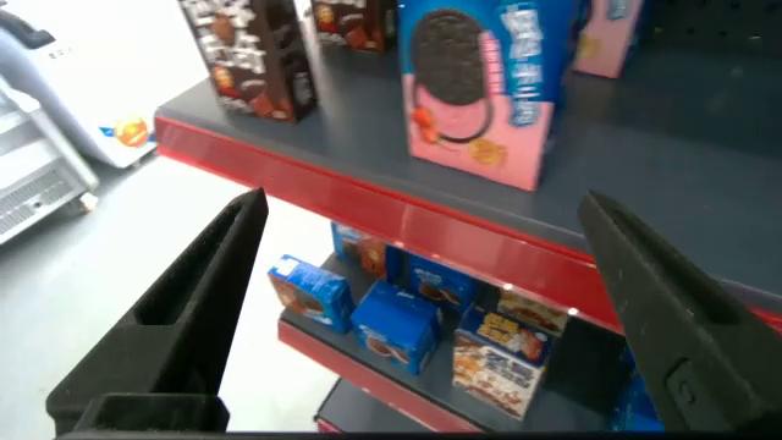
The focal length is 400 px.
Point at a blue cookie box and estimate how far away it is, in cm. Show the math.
Pixel: (397, 318)
Endpoints: (359, 304), (435, 346)
Apparent size = sqrt((435 - 359)^2 + (346 - 304)^2) = 87 px
True size ≈ 12.7 cm
Distance from the camera = focal length * true size / apparent size = 400 * 12.7 / 87 = 58.4 cm
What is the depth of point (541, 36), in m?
0.198
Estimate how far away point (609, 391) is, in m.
0.549
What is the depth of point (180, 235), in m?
1.573
